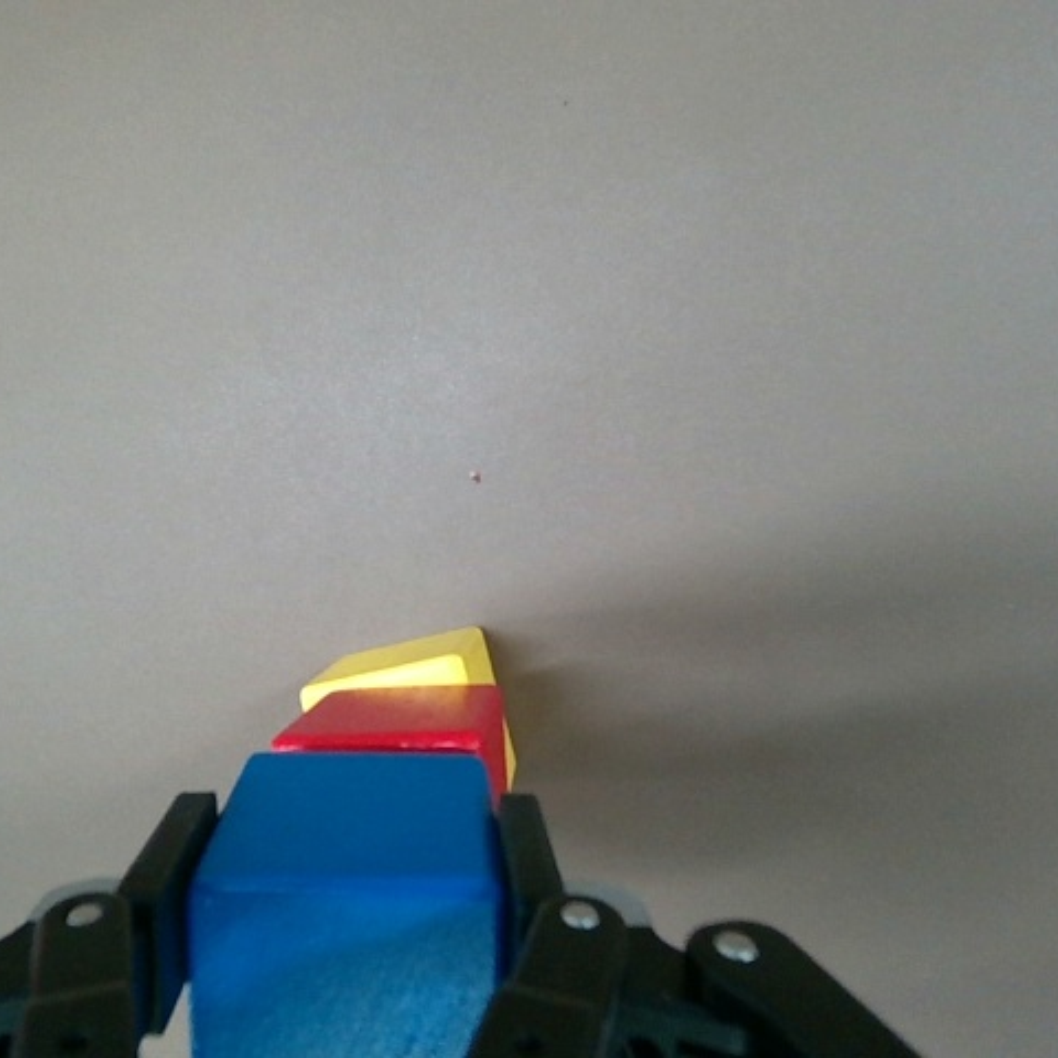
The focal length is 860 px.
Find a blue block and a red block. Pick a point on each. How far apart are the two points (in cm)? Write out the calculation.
Blue block: pixel (347, 902), depth ≈ 12.6 cm
Red block: pixel (380, 717), depth ≈ 19.5 cm
Gap in the image plane ≈ 1.3 cm
Depth gap = 19.5 - 12.6 = 6.9 cm
Total distance = √(gap in the image plane² + depth gap²) = √(1.3² + 6.9²) = 7.0 cm
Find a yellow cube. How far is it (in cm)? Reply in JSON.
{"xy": [452, 660], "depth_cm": 24.2}
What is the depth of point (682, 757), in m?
0.272
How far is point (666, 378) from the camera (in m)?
0.265
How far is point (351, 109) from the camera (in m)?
0.278
